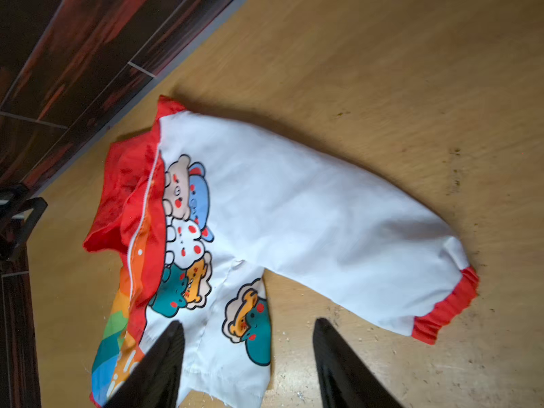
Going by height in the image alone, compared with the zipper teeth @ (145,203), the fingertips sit lower.
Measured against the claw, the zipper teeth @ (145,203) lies left.
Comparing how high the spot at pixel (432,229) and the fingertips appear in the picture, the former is higher.
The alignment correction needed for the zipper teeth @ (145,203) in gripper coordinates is 16.4 cm to the left and 8.6 cm down.
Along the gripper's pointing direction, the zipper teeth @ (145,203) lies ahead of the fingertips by 27.8 cm.
